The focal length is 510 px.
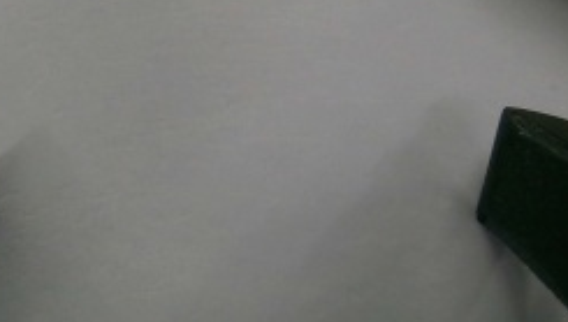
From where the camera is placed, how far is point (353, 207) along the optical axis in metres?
0.10

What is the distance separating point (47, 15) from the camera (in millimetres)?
106

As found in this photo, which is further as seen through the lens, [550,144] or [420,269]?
[420,269]

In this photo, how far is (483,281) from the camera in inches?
4.02

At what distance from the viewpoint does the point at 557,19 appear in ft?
0.42

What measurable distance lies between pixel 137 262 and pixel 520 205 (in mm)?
65

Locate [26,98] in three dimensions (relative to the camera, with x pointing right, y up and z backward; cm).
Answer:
(-5.4, 1.3, -9.8)

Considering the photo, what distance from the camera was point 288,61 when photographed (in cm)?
11.2

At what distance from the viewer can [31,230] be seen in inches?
3.52

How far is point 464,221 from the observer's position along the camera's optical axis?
106mm

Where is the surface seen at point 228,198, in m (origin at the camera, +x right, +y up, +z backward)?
(-0.011, -0.007, -0.099)

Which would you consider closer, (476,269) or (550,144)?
(550,144)

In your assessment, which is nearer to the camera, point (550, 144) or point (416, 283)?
point (550, 144)

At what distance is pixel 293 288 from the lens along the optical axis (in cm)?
9.5

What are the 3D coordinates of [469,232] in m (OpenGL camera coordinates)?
(0.035, -0.014, -0.105)

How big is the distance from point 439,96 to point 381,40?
0.058 ft

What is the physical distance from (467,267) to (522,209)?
0.073 ft

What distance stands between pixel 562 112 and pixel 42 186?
0.11 metres

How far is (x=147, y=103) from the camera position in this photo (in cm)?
10.3

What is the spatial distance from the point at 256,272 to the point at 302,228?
0.01 meters

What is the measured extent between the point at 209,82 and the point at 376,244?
0.154 ft
